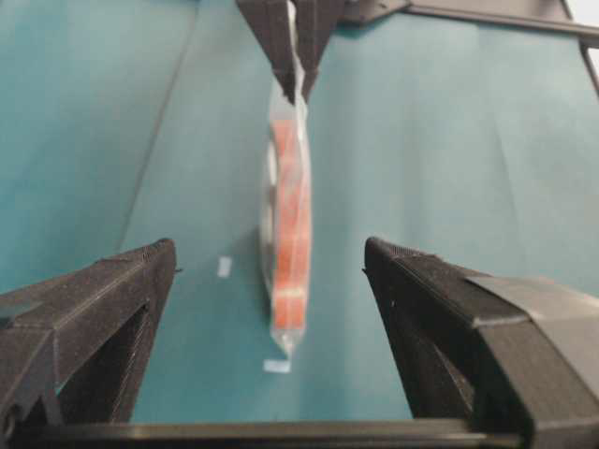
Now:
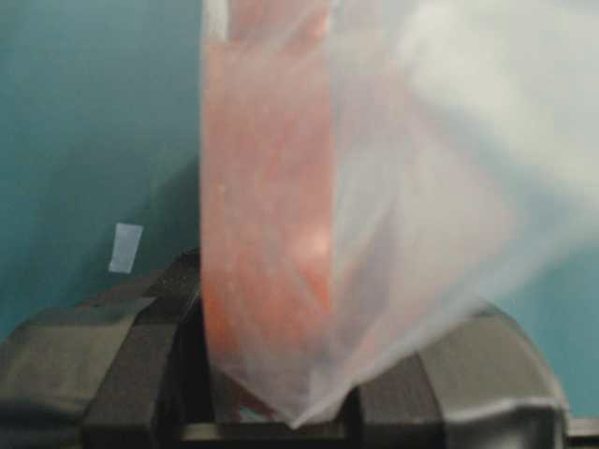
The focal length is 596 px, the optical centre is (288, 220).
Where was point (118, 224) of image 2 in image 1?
[222, 257]
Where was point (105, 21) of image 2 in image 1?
[212, 173]
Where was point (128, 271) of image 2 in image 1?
[227, 275]
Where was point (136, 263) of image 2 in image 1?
[230, 271]
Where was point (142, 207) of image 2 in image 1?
[232, 250]
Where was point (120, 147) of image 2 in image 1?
[221, 226]
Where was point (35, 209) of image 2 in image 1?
[186, 250]
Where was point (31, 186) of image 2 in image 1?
[184, 241]
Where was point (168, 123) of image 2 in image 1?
[242, 217]
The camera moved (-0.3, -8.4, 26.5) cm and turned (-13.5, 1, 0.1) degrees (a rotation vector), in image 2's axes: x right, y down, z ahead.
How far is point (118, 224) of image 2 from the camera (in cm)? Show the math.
Same point in image 1: (222, 257)
Lens distortion: small
With the camera's turn undone = (222, 257) rotated by (13.5, -1, -0.1) degrees = (210, 116)
Shift in y = 116 - 224 = -108 px
Pixels from centre = 116 - 220 = -104 px
Depth = (focal length · move down - pixels from centre · move ahead) / shift = (596 · (-8.4) - (-104) · 26.5) / (-108) = (-5006.4 - (-2756)) / (-108) = -2250.4 / (-108) = 20.8 cm
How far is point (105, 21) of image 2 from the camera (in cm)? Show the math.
Same point in image 1: (212, 173)
Lens distortion: small
With the camera's turn undone = (212, 173) rotated by (13.5, -1, -0.1) degrees = (197, 26)
Shift in x = 197 - 105 = 92 px
Pixels from centre = 197 - 288 = -91 px
Depth = (focal length · move right - pixels from centre · move ahead) / shift = (596 · (-0.3) - (-91) · 26.5) / 92 = (-178.8 - (-2411.5)) / 92 = 2232.7 / 92 = 24.3 cm
